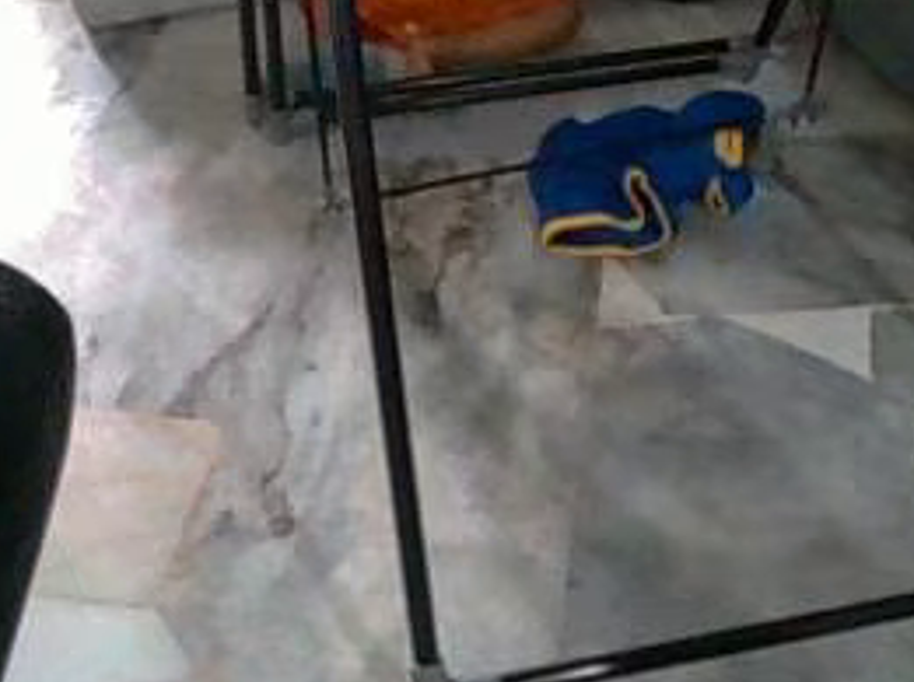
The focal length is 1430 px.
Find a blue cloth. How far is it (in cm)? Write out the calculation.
Position in the image: (646, 173)
Edge pixels: (529, 202), (755, 156)
Size in the image = √((755 - 529)² + (202 - 156)²) = 231 px
Real size ≈ 22.7 cm
Distance = focal length · real size / size in the image = 1430 · 22.7 / 231 = 140.5 cm
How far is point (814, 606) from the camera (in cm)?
102.6
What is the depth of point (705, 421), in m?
1.18
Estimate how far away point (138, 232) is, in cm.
141.5
